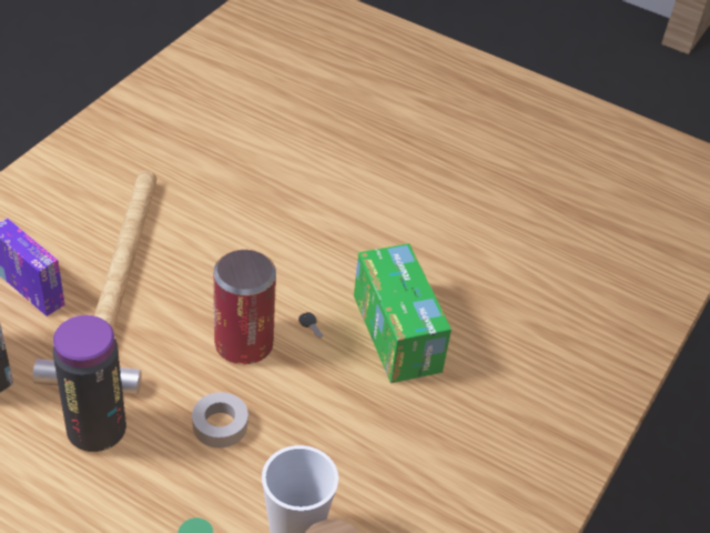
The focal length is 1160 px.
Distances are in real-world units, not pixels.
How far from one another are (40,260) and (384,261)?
0.378 metres

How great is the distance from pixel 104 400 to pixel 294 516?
0.225 m

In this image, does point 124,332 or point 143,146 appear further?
point 143,146

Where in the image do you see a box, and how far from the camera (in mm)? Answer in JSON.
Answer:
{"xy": [30, 269], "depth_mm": 1262}

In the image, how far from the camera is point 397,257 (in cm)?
130.5

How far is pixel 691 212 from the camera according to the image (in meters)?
1.511

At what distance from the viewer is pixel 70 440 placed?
3.862 ft

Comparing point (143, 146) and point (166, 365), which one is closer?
point (166, 365)

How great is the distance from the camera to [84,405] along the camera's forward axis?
3.673 ft

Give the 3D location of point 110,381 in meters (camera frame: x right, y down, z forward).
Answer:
(-0.235, 0.111, 1.112)

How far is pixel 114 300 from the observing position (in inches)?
51.05

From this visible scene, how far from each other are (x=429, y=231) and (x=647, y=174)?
0.329m

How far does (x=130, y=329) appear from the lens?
51.16 inches

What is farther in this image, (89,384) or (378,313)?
(378,313)

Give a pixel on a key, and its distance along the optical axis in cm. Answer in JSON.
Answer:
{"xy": [310, 322], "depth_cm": 132.3}

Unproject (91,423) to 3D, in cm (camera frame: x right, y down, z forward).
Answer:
(-26.0, 15.5, 114.1)

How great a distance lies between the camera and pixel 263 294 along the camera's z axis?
1.200 m

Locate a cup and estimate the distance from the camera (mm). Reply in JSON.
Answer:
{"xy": [298, 488], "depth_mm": 1119}

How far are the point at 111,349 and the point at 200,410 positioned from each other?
150mm

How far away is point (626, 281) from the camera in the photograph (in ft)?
4.635
